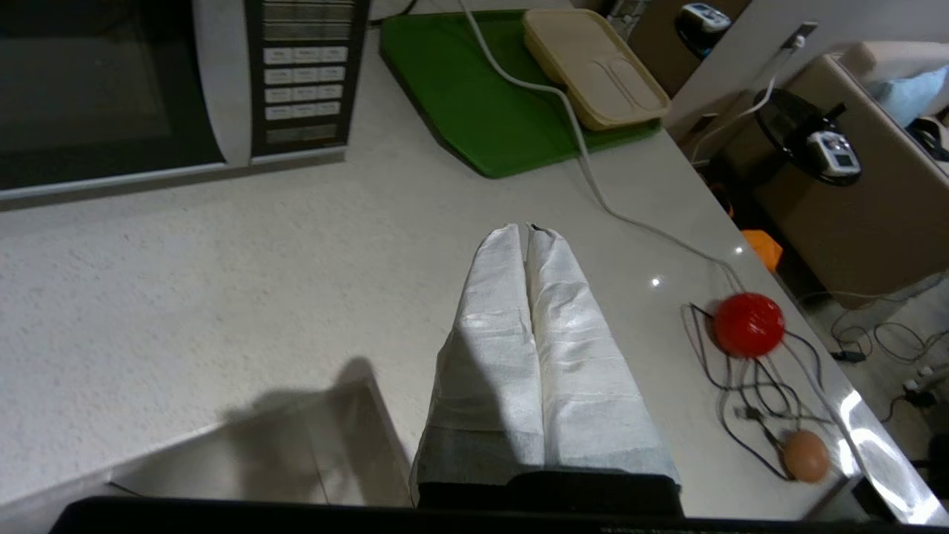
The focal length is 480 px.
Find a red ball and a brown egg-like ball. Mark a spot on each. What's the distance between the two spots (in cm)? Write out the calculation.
Red ball: pixel (749, 323), depth ≈ 54.3 cm
Brown egg-like ball: pixel (807, 455), depth ≈ 51.4 cm
Difference across the image ≈ 14.9 cm
Depth difference = 54.3 - 51.4 = 2.9 cm
Straight-line distance = sqrt(difference across the image^2 + depth difference^2) = sqrt(14.9^2 + 2.9^2) = 15.2 cm
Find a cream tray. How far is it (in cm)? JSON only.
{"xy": [592, 67], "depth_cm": 71.2}
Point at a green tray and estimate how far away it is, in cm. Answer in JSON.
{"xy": [482, 96], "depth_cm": 65.4}
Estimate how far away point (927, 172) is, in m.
1.47
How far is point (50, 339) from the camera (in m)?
0.36
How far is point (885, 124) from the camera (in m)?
1.50
